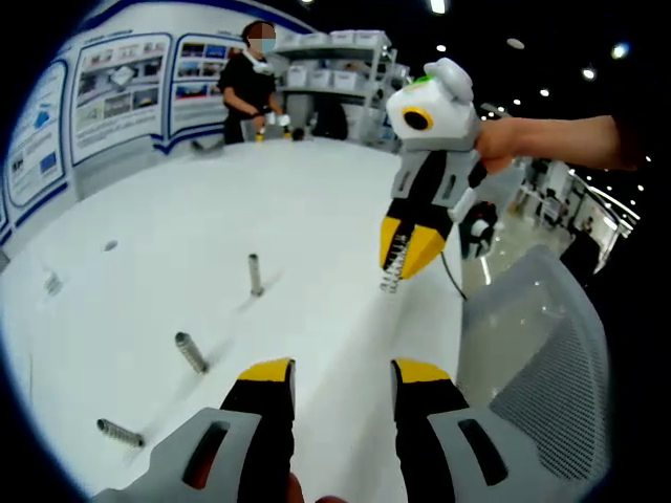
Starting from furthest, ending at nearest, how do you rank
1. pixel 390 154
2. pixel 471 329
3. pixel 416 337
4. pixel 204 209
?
pixel 390 154
pixel 204 209
pixel 471 329
pixel 416 337

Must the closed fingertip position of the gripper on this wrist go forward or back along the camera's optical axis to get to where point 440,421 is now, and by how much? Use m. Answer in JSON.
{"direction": "back", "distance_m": 0.064}

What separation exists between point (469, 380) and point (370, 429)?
14.3 cm

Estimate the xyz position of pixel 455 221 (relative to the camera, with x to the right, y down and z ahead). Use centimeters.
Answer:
(9.8, -2.9, 16.8)

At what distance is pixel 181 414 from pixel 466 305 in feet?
1.305

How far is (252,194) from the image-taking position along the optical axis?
50.9 cm

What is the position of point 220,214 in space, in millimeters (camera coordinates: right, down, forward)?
(-246, -88, 411)

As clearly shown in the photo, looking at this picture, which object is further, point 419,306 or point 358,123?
point 358,123

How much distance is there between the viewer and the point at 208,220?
383mm

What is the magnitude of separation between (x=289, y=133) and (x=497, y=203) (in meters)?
1.407

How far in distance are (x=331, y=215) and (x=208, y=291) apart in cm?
30.1

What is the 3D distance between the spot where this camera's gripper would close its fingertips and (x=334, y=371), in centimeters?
10.3

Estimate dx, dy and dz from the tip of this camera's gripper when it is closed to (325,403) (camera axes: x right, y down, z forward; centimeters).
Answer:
(-1.6, 7.7, 5.6)

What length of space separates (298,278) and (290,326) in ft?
0.265

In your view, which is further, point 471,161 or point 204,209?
point 204,209

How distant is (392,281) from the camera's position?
195 millimetres

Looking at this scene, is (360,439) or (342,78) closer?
(360,439)

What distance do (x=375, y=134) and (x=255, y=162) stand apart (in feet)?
8.280

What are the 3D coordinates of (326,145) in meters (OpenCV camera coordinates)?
(-0.079, -0.708, 1.291)

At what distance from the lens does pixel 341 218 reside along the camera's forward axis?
0.468 meters

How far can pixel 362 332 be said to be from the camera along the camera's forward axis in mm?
246

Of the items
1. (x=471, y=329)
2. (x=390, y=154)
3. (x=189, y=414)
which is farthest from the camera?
(x=390, y=154)

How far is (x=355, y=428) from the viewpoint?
0.509 ft

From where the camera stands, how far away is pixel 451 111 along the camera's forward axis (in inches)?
5.27

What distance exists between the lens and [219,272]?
0.281 metres

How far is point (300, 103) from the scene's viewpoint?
2708mm

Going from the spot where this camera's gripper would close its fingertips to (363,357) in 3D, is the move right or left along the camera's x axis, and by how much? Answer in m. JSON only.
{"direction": "right", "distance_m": 0.022}
